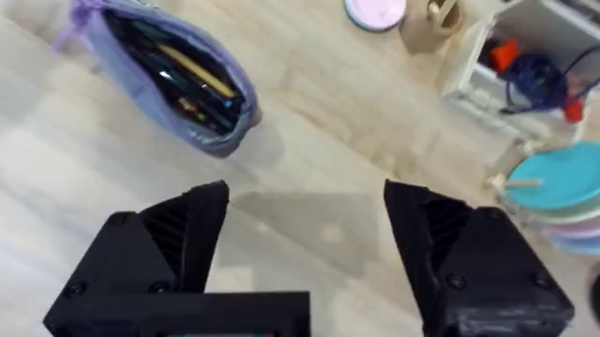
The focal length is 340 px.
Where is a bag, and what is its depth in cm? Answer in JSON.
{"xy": [173, 69], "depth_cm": 36.1}
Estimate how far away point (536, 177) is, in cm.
42.2
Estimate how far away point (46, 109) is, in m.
0.369
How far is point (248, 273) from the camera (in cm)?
39.5
